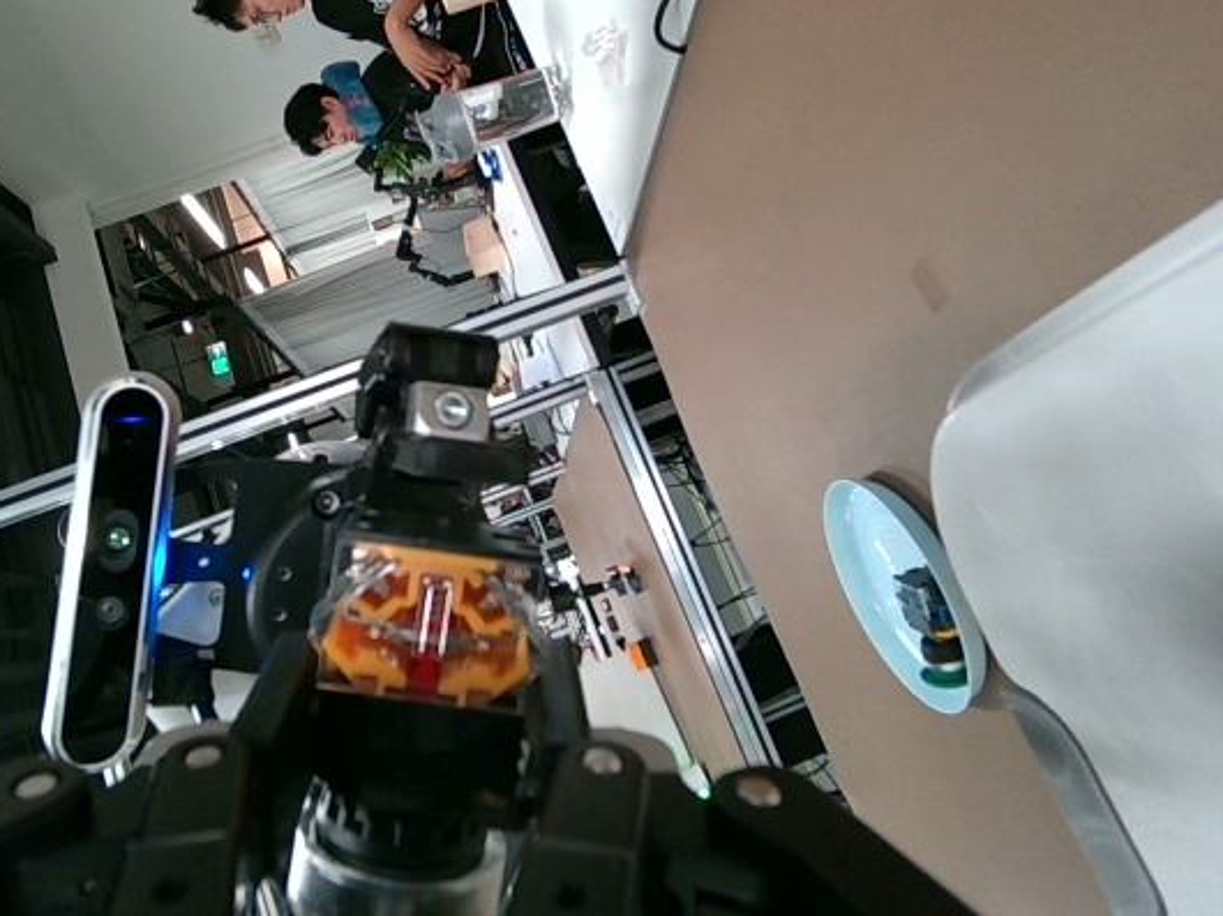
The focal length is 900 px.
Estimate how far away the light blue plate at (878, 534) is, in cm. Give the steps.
Physical size ≈ 17.6 cm
Opposite edges: (849, 480), (964, 709)
Size in pixels = √((964 - 849)² + (709 - 480)²) = 256 px
Distance = focal length × physical size / size in pixels = 900 × 17.6 / 256 = 61.9 cm
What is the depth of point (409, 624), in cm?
14.9
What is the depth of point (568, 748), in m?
0.12
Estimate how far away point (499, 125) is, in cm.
118.3
